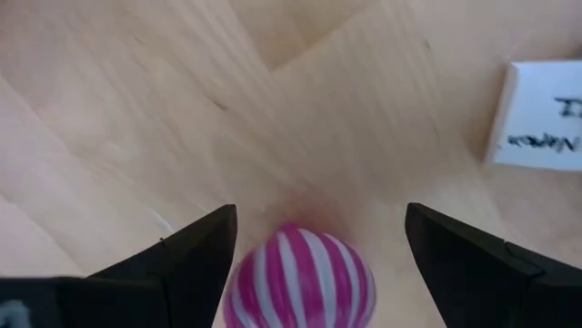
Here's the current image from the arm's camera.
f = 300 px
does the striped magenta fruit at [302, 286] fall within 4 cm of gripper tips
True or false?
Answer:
true
